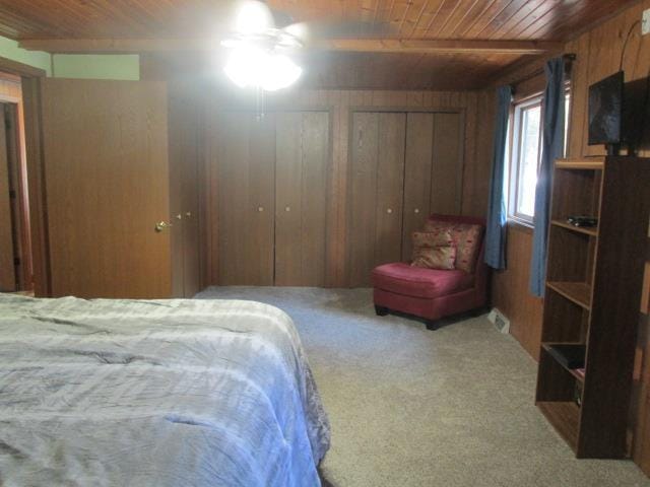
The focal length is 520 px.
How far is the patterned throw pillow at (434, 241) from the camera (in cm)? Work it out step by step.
Opposite edges: (412, 241), (454, 240)
Actual span ~ 37.8 cm
Span in pixels = sqrt((454 - 412)**2 + (241 - 240)**2) = 42 px
Distance from the camera = focal length * actual span / span in pixels = 520 * 37.8 / 42 = 468.0 cm
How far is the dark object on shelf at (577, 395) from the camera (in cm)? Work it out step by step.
Opposite edges: (579, 382), (577, 405)
Actual span ~ 12.9 cm
Span in pixels = sqrt((579 - 577)**2 + (405 - 382)**2) = 23 px
Distance from the camera = focal length * actual span / span in pixels = 520 * 12.9 / 23 = 291.7 cm
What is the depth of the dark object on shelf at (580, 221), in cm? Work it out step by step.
Opposite edges: (567, 221), (597, 221)
Actual span ~ 14.7 cm
Span in pixels = 597 - 567 = 30 px
Distance from the camera = focal length * actual span / span in pixels = 520 * 14.7 / 30 = 254.8 cm
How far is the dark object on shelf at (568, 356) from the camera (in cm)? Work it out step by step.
Opposite edges: (546, 351), (585, 353)
Actual span ~ 20.0 cm
Span in pixels = sqrt((585 - 546)**2 + (353 - 351)**2) = 39 px
Distance from the camera = focal length * actual span / span in pixels = 520 * 20.0 / 39 = 266.7 cm
